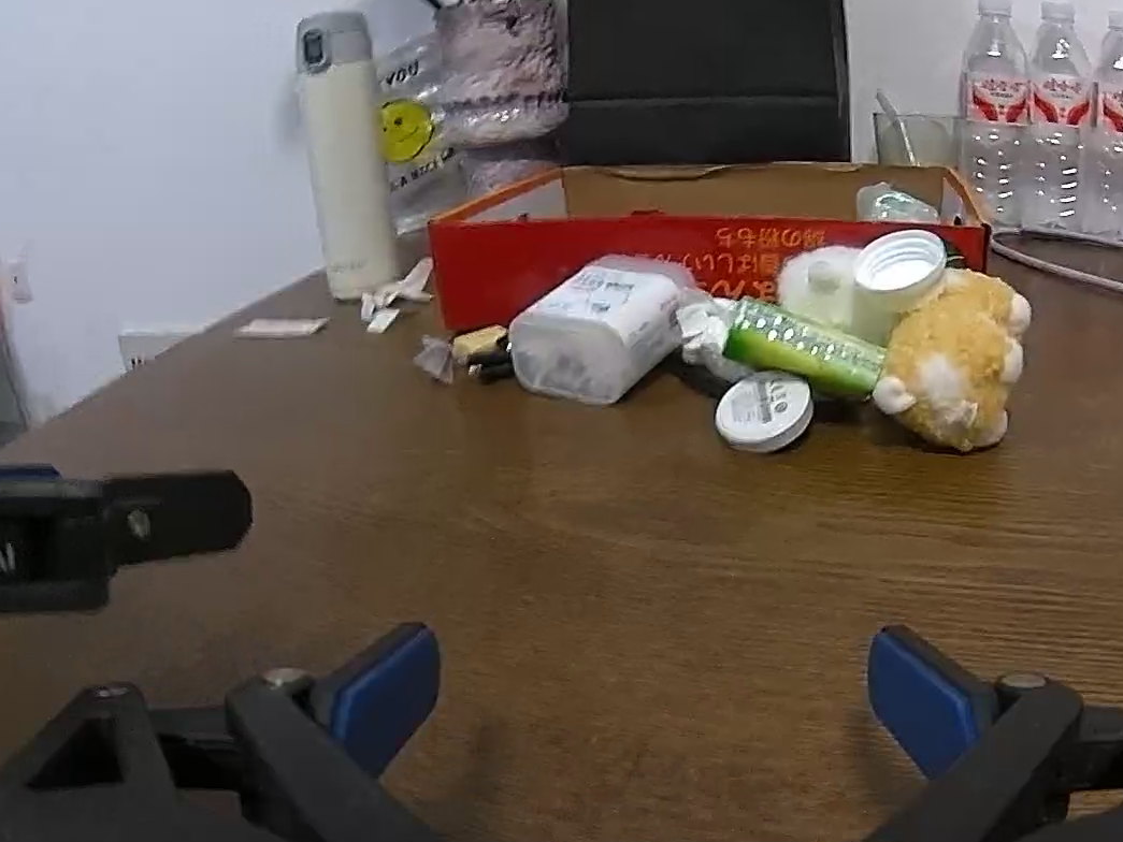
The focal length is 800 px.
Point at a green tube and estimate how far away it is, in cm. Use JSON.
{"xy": [798, 343], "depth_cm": 32.4}
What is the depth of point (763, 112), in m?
0.65
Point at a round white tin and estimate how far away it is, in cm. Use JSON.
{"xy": [763, 412], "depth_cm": 32.7}
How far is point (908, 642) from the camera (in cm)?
12.3
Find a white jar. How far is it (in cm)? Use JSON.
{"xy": [894, 273], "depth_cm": 32.5}
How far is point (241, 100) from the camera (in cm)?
92.2
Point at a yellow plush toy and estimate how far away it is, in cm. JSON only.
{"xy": [959, 348], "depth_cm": 29.8}
